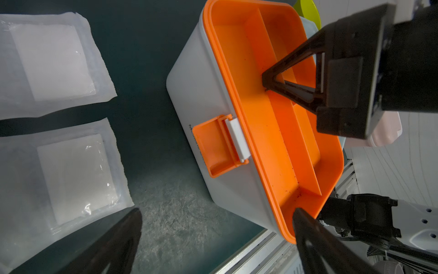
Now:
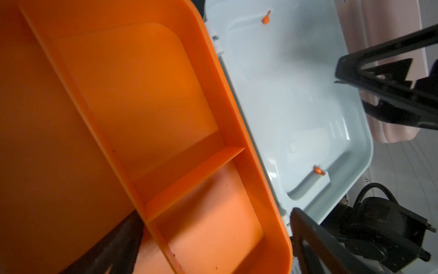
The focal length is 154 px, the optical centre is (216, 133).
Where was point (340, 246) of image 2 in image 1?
on the gripper
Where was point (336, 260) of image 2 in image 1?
on the gripper
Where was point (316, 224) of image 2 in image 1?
on the gripper
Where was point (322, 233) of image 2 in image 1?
on the gripper
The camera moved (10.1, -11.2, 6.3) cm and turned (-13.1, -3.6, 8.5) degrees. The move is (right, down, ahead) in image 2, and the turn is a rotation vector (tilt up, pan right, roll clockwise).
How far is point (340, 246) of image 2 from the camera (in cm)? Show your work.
In image 1: it moves with the camera, so can't triangulate
Estimated depth ≈ 6.6 cm
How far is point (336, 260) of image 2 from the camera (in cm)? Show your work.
In image 1: it moves with the camera, so can't triangulate
Estimated depth ≈ 6.1 cm
